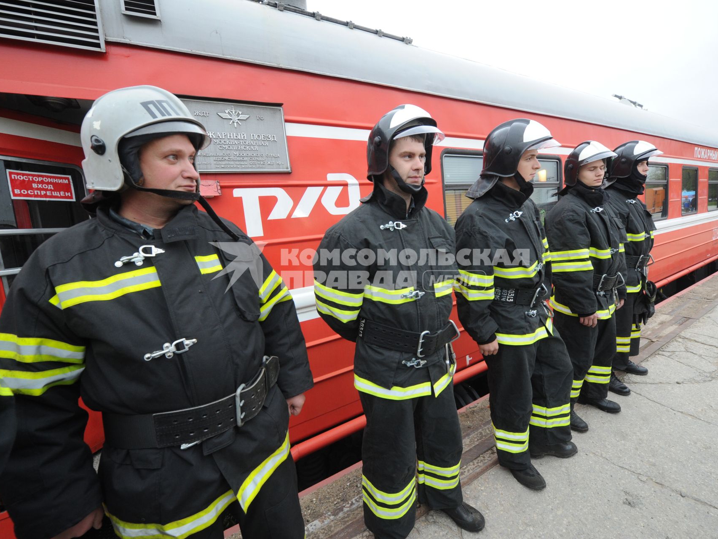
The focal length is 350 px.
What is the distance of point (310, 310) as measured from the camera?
2422 mm

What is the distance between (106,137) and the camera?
1.21 metres

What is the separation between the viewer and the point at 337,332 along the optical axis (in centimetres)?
182

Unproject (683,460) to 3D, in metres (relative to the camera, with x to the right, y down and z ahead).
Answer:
(2.21, 1.30, 2.33)

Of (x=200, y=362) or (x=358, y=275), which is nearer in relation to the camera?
(x=200, y=362)

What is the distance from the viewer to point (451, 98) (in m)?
3.00

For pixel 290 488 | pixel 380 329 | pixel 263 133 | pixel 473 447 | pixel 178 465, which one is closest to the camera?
pixel 178 465

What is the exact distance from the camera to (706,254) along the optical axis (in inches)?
308

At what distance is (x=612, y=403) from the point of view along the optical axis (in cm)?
295

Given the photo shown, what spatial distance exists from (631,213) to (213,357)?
4035mm

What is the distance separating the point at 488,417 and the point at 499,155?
2.06m

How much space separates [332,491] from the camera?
221cm

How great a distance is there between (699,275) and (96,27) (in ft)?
40.4

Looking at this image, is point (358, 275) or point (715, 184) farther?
point (715, 184)

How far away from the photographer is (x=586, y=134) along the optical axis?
4.37 m

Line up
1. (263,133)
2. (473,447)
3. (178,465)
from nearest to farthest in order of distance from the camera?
(178,465) → (263,133) → (473,447)

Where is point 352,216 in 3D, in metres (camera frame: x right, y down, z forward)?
(-0.03, -0.27, 1.79)

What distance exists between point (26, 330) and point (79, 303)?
161 millimetres

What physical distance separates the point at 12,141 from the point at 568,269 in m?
3.32

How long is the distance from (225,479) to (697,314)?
22.1ft

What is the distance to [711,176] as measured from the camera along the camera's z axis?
7.55 meters

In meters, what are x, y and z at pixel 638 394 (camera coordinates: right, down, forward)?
(2.60, 1.16, 3.20)

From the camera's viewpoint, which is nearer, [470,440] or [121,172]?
[121,172]
